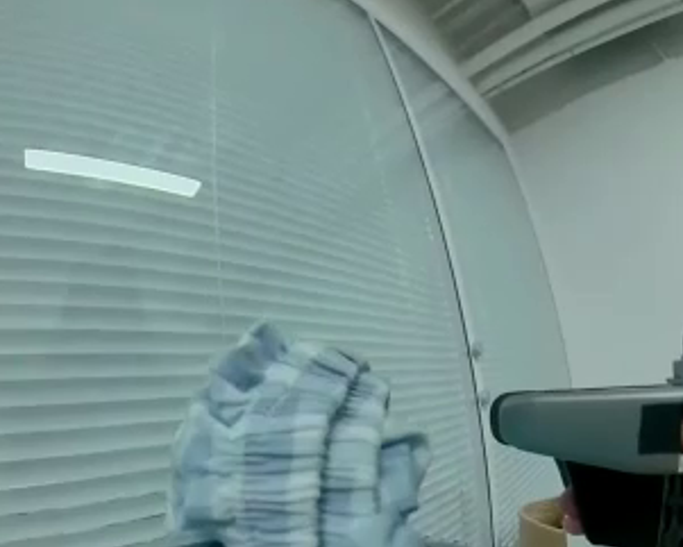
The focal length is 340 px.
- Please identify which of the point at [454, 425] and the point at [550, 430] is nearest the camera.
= point at [550, 430]
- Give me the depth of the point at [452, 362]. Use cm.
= 64.1
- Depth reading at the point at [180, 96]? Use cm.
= 42.4
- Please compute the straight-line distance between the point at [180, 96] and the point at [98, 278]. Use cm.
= 28.0
